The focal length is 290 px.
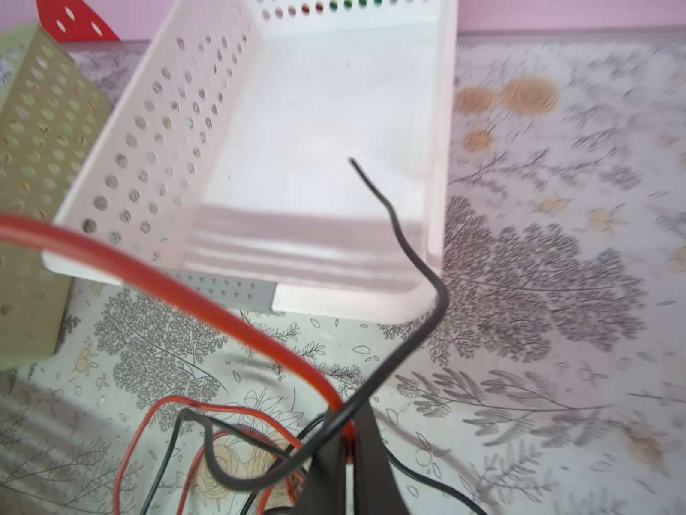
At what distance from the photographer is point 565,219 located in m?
0.182

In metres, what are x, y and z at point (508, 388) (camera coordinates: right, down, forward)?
(0.092, 0.068, 0.159)

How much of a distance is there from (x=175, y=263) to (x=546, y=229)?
0.271 meters

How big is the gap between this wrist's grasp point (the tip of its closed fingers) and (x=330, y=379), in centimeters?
9.1

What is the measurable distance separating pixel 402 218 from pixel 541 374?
0.120 meters

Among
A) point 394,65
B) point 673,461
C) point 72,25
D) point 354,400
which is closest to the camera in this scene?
point 354,400

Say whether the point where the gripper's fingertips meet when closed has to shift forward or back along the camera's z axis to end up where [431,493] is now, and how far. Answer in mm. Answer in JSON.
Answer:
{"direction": "forward", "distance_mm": 57}

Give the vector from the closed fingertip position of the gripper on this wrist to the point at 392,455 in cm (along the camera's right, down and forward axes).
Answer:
(2.6, 5.4, 6.6)

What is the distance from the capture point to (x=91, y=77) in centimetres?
37.1

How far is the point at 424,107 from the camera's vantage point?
0.232 m

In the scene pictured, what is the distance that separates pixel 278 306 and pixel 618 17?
1.166 feet

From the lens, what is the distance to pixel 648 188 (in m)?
0.177

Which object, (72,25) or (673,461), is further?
(72,25)

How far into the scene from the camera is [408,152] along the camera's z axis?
22.2 cm

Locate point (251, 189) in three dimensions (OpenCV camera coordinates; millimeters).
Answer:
(-77, -55, 247)

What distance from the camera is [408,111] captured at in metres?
0.236

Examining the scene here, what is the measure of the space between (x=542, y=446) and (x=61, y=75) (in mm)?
467

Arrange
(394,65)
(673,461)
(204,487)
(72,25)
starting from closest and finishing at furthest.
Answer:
(673,461)
(204,487)
(394,65)
(72,25)

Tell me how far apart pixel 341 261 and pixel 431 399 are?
98 mm

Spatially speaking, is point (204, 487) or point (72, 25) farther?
point (72, 25)

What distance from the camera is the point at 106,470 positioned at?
0.647 ft

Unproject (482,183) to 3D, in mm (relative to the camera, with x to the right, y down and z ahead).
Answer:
(100, -50, 204)

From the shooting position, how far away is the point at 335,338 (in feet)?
0.628

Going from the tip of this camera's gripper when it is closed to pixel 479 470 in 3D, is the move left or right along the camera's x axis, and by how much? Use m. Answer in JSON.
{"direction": "right", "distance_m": 0.070}

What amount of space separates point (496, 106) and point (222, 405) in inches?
11.27

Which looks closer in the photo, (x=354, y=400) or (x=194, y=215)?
(x=354, y=400)

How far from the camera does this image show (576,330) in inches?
6.34
